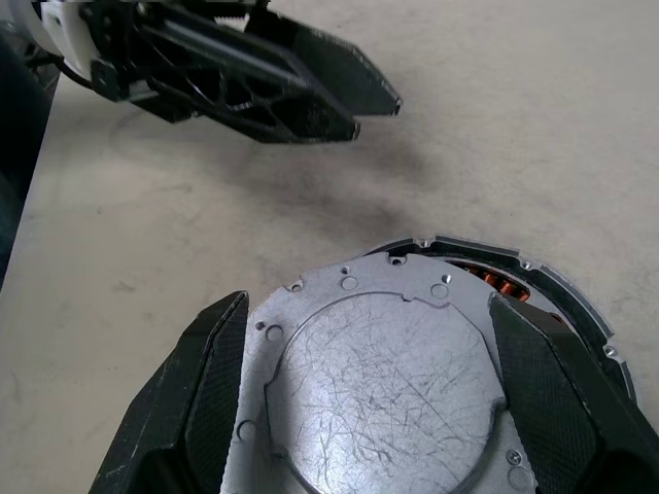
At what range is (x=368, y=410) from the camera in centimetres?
8.9

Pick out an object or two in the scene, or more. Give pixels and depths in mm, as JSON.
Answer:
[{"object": "lid", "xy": [385, 387], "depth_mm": 91}, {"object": "motor housing", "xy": [515, 283], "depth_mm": 127}]

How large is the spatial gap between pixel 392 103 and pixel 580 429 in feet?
0.371

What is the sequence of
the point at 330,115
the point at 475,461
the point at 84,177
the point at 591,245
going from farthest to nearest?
the point at 84,177
the point at 591,245
the point at 330,115
the point at 475,461

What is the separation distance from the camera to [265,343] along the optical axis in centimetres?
10.5

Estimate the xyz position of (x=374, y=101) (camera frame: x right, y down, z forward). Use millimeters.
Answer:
(18, -52, 145)

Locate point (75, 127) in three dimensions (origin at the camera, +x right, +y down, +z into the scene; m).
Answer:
(-0.148, -0.072, 0.241)

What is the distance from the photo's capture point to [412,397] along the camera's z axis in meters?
0.089

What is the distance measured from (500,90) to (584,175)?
0.224 ft

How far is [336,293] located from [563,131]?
151 mm

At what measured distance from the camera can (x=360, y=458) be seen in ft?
0.274

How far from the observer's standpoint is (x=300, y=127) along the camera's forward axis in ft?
0.378

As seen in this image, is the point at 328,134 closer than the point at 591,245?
Yes

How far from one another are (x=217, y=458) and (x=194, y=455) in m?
0.010

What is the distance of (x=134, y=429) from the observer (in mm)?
62

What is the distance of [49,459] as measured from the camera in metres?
0.133

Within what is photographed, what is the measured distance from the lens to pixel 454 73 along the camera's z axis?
22.6 cm
